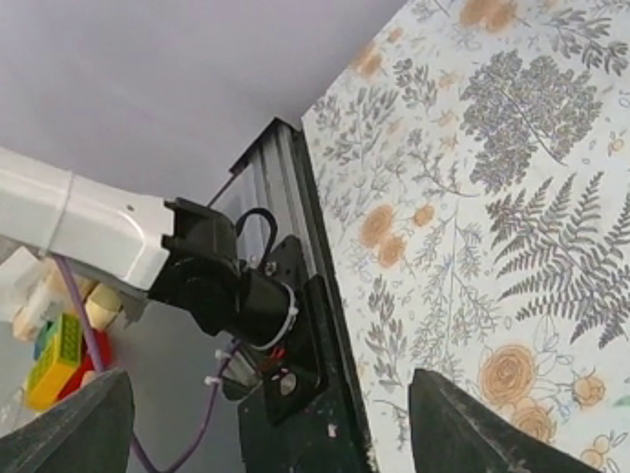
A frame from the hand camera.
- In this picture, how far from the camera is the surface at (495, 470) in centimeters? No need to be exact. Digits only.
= 9
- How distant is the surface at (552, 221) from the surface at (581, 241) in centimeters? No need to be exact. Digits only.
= 3
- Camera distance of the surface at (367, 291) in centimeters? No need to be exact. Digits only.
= 59
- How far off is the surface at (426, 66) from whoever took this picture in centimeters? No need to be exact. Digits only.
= 68
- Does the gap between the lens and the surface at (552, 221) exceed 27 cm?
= yes
